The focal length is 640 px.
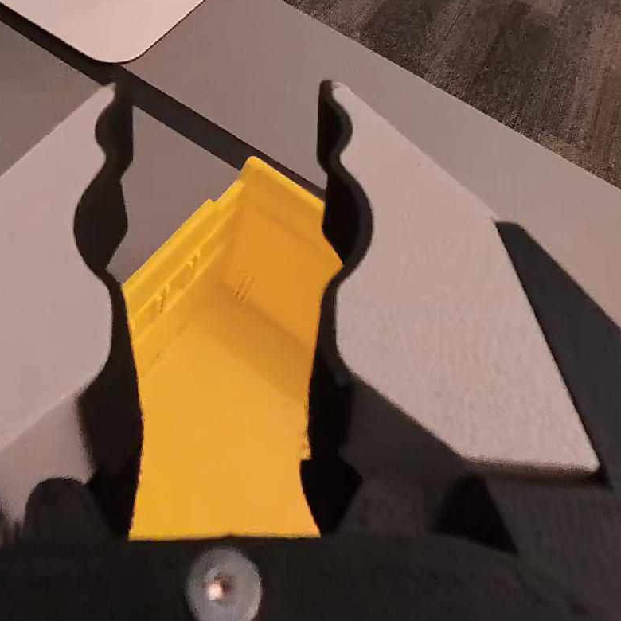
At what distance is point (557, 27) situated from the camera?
1.819 meters

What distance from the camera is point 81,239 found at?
0.089 m

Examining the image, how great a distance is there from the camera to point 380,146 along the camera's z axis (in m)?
0.108

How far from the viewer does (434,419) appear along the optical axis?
7.4 centimetres

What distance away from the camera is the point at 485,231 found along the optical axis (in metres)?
0.095
